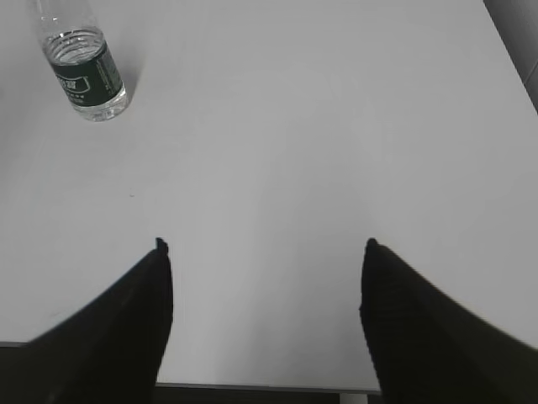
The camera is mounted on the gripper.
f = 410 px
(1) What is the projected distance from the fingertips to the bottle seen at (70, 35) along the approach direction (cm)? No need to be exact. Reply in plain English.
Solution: The gripper's remaining advance to be level with the bottle seen at (70, 35) is 31 cm.
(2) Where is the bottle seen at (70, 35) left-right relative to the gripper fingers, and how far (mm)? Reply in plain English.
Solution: To line the gripper up with the bottle seen at (70, 35), it needs to move 174 mm to the left.
